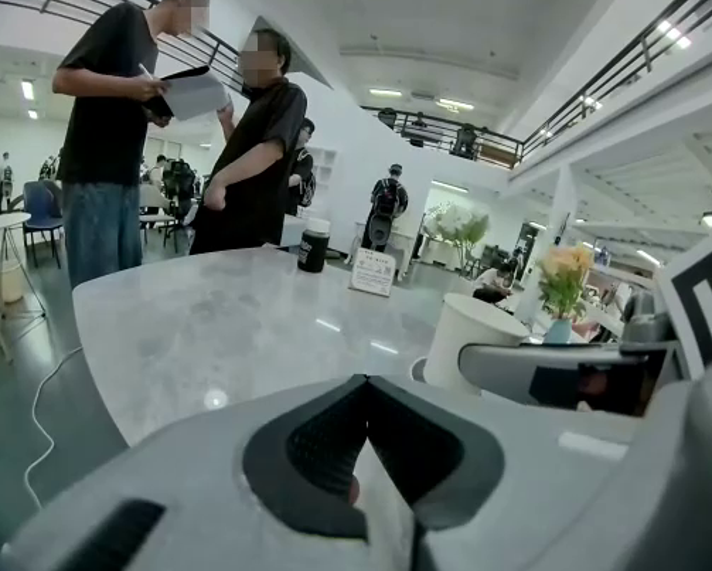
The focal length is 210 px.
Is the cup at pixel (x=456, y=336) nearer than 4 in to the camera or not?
No
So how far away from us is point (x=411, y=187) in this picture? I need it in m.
Looks like 3.443 m.
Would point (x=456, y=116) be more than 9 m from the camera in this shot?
No
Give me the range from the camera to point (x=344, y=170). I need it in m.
Around 3.495 m.
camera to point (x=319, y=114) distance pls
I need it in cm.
Point (x=319, y=114) sits about 330.2 cm away.
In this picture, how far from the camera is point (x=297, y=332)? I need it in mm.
The camera is 360 mm from point (x=297, y=332).
